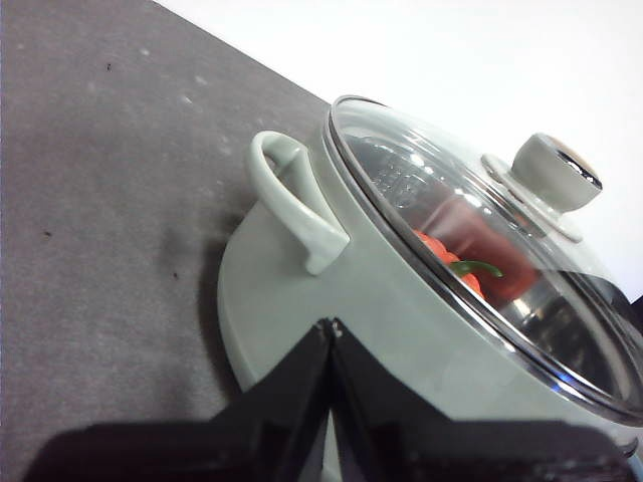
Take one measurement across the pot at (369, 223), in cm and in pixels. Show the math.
True size ≈ 27.1 cm
Opposite edges: (234, 232), (621, 294)
Size in pixels = √((621 − 234)² + (294 − 232)²) = 392 px
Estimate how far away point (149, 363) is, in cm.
23.6
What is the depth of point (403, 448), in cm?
5.3
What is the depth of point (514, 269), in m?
0.306
